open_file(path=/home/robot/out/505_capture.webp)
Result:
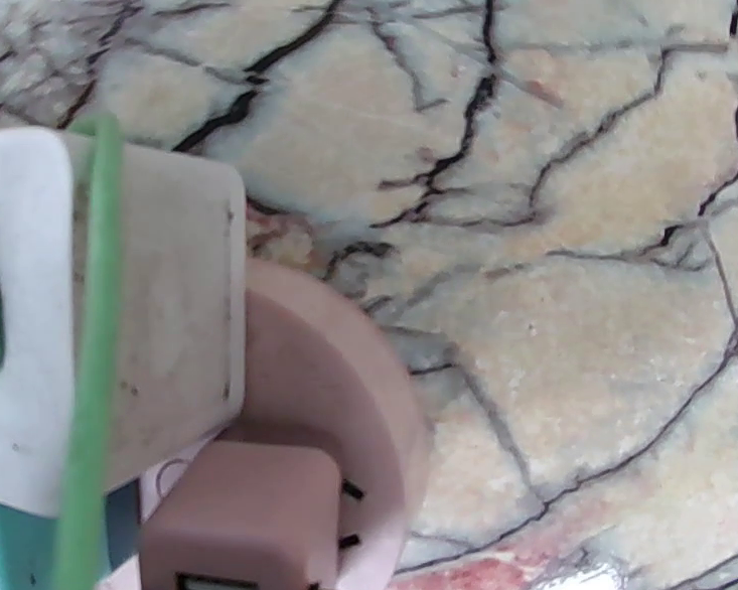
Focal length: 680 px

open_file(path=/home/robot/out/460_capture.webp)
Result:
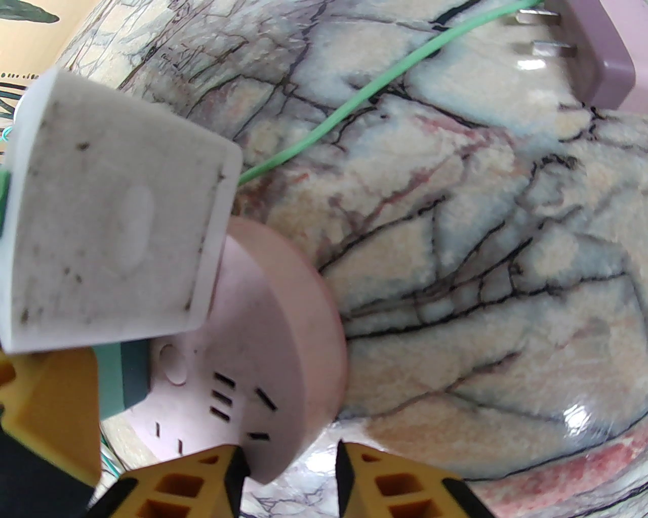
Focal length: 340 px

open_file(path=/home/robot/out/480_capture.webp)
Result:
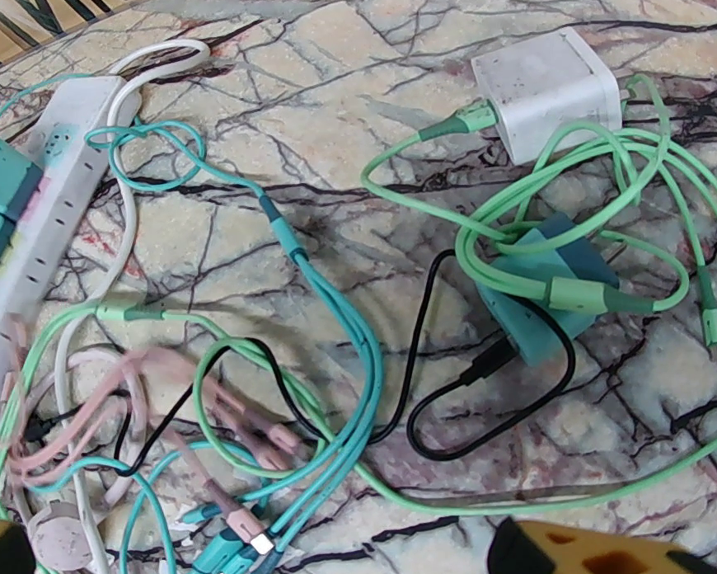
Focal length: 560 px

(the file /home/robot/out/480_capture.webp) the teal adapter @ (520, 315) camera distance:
19.8 centimetres
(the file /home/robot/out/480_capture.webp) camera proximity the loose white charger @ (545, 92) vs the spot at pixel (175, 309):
the loose white charger @ (545, 92)
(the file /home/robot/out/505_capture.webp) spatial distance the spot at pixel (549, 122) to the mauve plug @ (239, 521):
14.5 centimetres
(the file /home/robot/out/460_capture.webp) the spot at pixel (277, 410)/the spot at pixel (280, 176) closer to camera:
the spot at pixel (277, 410)
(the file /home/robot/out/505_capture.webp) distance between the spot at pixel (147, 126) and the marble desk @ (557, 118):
12.0 centimetres
